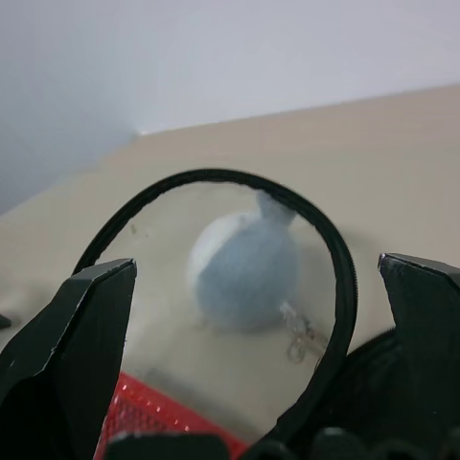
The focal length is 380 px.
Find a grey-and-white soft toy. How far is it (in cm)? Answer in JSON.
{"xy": [242, 259], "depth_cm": 22.8}
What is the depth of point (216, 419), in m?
0.20
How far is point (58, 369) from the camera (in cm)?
6.0
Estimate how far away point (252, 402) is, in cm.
20.7
